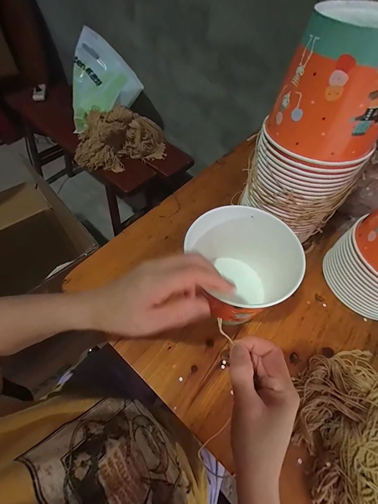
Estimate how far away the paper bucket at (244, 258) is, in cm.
36.8
